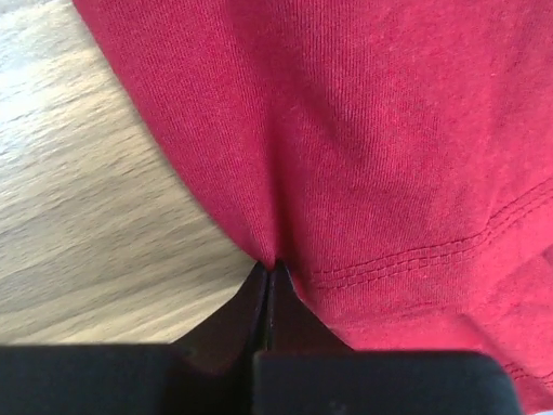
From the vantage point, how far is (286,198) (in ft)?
0.405

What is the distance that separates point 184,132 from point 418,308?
0.092m

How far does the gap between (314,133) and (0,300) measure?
0.106m

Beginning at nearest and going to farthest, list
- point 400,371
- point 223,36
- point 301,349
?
point 400,371, point 301,349, point 223,36

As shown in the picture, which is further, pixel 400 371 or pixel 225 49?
pixel 225 49

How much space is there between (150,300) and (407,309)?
86mm

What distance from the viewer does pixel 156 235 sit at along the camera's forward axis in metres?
0.129

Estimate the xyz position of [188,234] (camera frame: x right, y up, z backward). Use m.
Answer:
(-0.027, -0.008, -0.132)

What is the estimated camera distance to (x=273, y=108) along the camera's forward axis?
110 millimetres

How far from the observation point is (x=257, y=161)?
11.8cm

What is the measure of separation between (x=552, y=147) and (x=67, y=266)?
0.156 metres

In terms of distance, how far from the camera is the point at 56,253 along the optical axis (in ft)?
0.405

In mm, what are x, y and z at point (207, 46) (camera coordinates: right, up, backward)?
(-16, 37, -98)

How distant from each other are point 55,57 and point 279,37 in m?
0.049

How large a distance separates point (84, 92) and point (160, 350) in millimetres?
82

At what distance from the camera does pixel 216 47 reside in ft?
0.326

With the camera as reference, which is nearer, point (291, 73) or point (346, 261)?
point (291, 73)

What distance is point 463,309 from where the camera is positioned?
0.138 meters

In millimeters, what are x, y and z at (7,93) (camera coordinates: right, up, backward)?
(-59, 25, -95)

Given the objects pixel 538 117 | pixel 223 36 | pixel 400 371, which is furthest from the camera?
pixel 538 117

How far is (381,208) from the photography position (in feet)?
0.394

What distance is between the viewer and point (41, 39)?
0.090 meters
